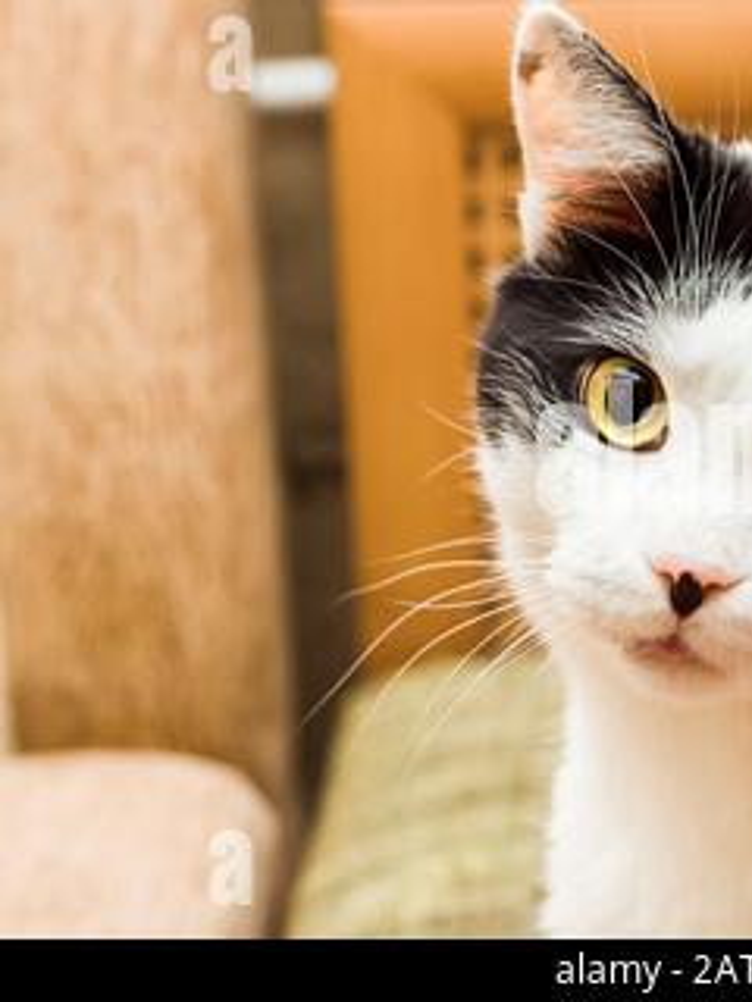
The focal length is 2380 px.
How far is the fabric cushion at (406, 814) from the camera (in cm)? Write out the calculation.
Edge pixels: (424, 665), (424, 937)
Physical size ≈ 7.2 cm
Size in pixels = 937 - 665 = 272 px
Depth = focal length × physical size / size in pixels = 2380 × 7.2 / 272 = 63.0 cm
